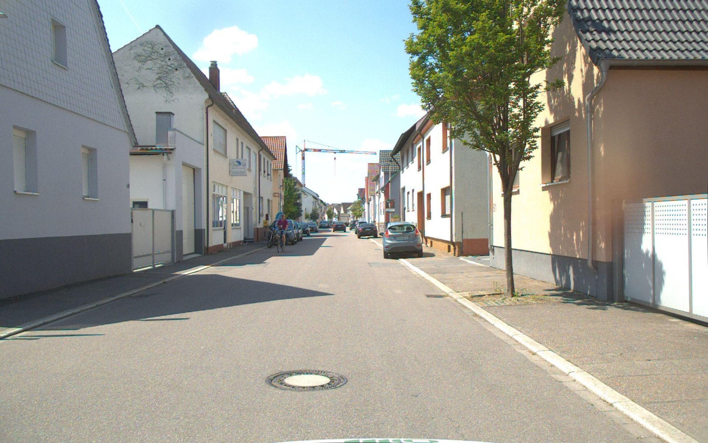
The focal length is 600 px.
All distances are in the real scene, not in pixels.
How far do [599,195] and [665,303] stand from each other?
8.05 ft

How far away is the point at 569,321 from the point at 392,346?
3081mm

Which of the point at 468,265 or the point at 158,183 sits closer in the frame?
the point at 468,265

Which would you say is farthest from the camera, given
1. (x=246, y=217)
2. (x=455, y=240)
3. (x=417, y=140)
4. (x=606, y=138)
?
(x=246, y=217)

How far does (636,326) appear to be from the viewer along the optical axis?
8.30 metres

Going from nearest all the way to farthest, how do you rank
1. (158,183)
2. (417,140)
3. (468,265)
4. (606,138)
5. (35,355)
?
1. (35,355)
2. (606,138)
3. (468,265)
4. (158,183)
5. (417,140)

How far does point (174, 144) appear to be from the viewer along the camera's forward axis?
22.5m

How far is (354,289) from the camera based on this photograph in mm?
13678

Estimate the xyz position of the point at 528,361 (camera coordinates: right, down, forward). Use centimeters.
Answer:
(188, 153, 666)

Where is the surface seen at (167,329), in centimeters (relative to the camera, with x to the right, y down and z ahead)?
(-280, 155, 868)

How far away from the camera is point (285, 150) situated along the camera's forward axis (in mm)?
66129

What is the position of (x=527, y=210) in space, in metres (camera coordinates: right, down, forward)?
(4.31, -0.18, 15.32)

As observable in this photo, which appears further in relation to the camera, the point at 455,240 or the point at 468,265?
the point at 455,240

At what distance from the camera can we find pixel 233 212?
3516 centimetres

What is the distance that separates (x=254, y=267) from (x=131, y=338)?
39.4 ft

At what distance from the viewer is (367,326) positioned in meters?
8.79

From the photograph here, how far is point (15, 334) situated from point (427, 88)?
8.14 metres

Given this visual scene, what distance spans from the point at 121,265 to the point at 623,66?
1388 centimetres

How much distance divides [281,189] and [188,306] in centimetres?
5397

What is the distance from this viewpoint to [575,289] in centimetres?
1237

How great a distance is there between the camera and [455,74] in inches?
461

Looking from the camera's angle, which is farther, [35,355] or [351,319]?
[351,319]

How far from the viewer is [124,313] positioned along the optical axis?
10.4m
